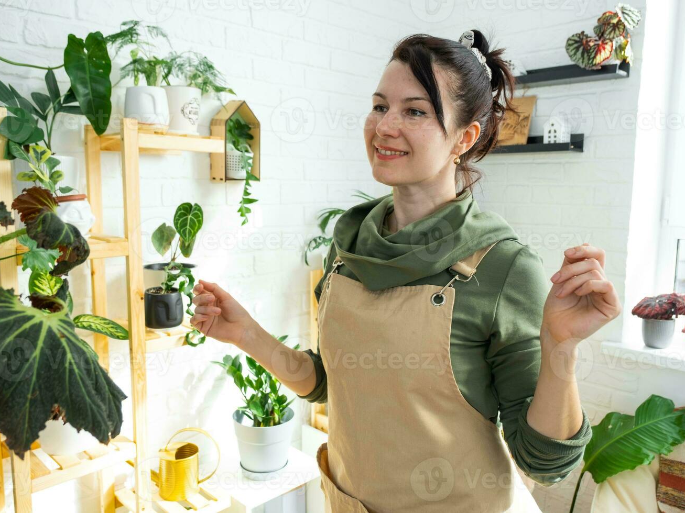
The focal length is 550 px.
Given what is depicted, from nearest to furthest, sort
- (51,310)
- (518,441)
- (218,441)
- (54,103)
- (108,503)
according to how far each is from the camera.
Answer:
(51,310), (518,441), (54,103), (108,503), (218,441)

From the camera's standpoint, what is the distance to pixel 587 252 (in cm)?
80

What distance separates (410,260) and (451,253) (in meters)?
0.08

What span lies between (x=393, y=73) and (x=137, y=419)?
3.76 ft

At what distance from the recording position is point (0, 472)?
1.33m

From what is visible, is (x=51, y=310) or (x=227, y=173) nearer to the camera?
(x=51, y=310)

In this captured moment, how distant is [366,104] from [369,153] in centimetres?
139

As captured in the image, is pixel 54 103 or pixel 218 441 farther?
pixel 218 441

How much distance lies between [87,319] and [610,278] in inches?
71.0

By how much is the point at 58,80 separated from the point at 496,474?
1.46 meters

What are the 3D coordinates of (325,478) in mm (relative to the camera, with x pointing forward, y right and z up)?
(1184, -36, -476)

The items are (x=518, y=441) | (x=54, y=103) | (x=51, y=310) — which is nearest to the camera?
(x=51, y=310)

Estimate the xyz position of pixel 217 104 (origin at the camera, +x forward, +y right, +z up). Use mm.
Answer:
(1900, -432, 525)

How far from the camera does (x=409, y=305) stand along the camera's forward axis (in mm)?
1043

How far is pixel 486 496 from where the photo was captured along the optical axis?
1030 mm

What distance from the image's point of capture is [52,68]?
1.28 m

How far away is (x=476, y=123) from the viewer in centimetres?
112

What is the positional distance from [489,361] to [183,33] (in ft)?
4.61

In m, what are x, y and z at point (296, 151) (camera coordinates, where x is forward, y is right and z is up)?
(2.17, -0.18, 0.41)

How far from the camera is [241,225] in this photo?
2.01 metres

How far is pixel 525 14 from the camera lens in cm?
227

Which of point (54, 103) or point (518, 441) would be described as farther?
point (54, 103)

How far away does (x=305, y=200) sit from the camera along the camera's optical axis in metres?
2.22
